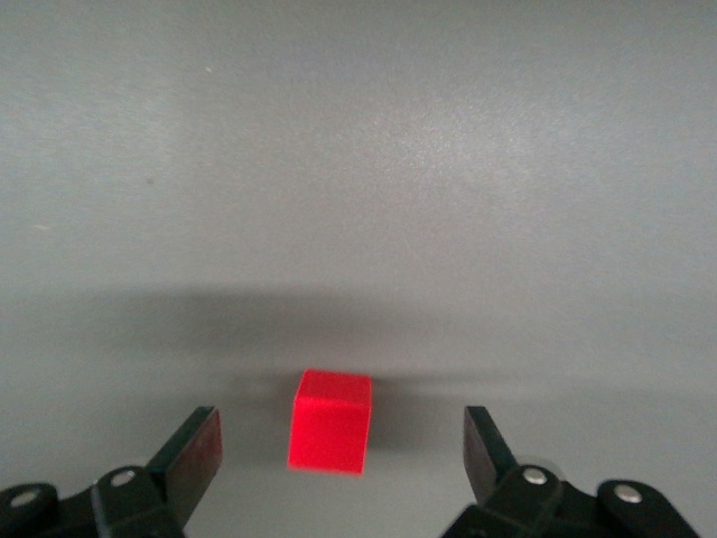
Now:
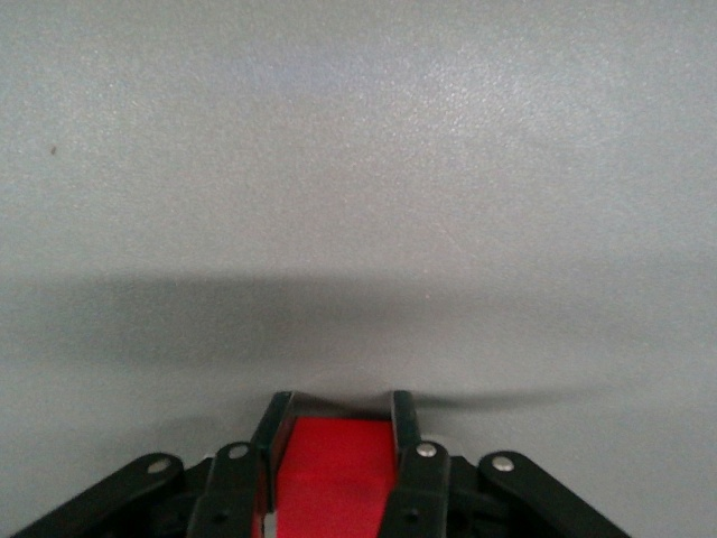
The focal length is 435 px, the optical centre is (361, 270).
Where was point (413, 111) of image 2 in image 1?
[391, 165]
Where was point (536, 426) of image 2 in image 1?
[468, 382]
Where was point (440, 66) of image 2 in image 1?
[410, 137]
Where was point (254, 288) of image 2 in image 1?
[279, 279]
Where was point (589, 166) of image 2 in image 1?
[507, 206]
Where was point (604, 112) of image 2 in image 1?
[518, 171]
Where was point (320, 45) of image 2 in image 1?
[331, 120]
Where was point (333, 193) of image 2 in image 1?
[335, 217]
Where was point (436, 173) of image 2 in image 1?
[405, 206]
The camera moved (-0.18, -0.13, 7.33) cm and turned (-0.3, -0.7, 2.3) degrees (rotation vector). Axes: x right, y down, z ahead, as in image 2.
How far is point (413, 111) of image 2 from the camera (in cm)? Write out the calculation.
In image 1: (391, 165)
Lens distortion: small
With the camera's turn undone = (391, 165) rotated by (0.3, 0.7, -2.3) degrees = (392, 161)
Shift in y = 161 - 111 = 50 px
Pixels from centre = 161 - 270 = -109 px
Depth = (focal length · move down - pixels from centre · move ahead) / shift = (435 · (-0.13) - (-109) · 7.33) / 50 = (-56.55 - (-798.97)) / 50 = 742.42 / 50 = 14.8 cm
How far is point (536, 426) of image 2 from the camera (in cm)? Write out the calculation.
In image 1: (468, 382)
Lens distortion: small
With the camera's turn undone = (468, 382) rotated by (0.3, 0.7, -2.3) degrees = (478, 375)
Shift in x = 478 - 536 = -58 px
Pixels from centre = 478 - 361 = 117 px
Depth = (focal length · move right - pixels from centre · move ahead) / shift = (435 · (-0.18) - 117 · 7.33) / (-58) = (-78.3 - 857.61) / (-58) = -935.91 / (-58) = 16.1 cm
